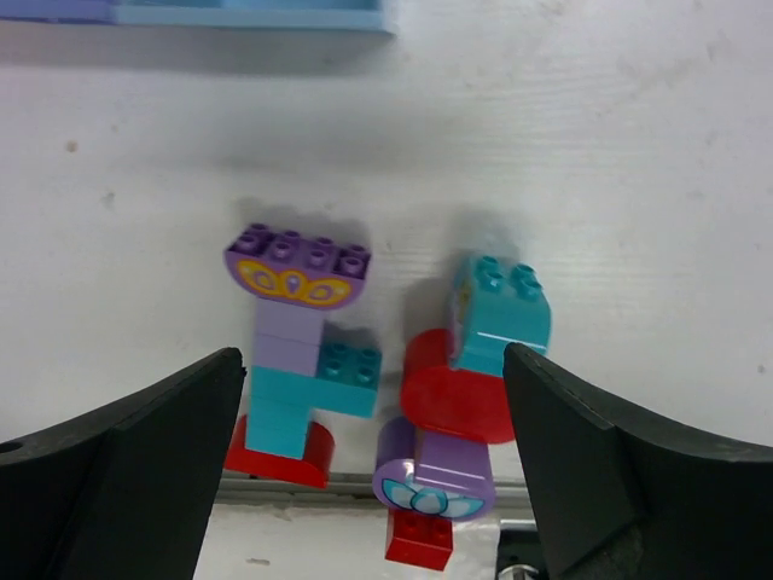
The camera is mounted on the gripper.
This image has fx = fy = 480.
For the next grasp on the red lego brick at (419,540), shift left or shift right? Answer in JSON.
=> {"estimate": "right"}
